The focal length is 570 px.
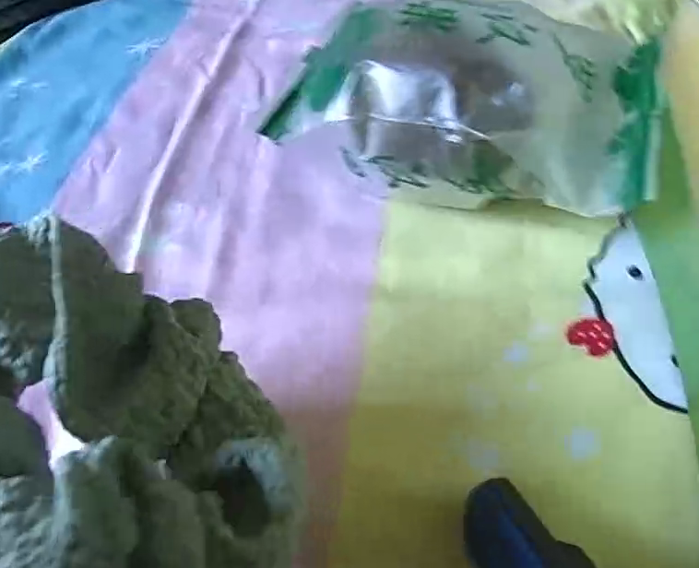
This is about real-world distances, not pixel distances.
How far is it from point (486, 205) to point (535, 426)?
2.76 inches

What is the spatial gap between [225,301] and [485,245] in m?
0.074

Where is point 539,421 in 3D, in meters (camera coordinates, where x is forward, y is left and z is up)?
(0.124, -0.045, -0.031)

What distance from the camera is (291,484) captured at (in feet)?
0.291

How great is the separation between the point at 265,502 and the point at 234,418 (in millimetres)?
16

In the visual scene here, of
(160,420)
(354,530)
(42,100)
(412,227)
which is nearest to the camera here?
(160,420)

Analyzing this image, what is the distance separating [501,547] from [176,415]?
0.064 meters

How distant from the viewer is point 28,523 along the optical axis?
0.063 m

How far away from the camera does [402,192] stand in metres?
0.161

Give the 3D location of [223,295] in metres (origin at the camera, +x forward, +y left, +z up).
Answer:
(0.153, 0.034, -0.003)

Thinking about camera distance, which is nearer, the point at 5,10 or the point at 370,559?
the point at 370,559

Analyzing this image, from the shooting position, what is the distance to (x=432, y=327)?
0.142 metres

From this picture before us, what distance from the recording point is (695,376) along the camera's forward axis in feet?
0.387

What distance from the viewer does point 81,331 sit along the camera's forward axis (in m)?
0.083

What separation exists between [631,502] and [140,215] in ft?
0.542

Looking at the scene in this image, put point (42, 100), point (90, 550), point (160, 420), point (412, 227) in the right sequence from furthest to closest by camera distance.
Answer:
1. point (42, 100)
2. point (412, 227)
3. point (160, 420)
4. point (90, 550)

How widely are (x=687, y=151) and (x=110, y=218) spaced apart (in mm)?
173

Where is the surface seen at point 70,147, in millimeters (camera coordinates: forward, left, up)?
(211, 113, 59)

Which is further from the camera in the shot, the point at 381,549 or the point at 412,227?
the point at 412,227

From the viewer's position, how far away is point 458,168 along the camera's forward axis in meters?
0.139

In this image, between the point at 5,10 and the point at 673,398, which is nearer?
the point at 673,398

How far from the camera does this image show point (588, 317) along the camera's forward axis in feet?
0.456

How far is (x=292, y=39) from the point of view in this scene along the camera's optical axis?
24.8 centimetres
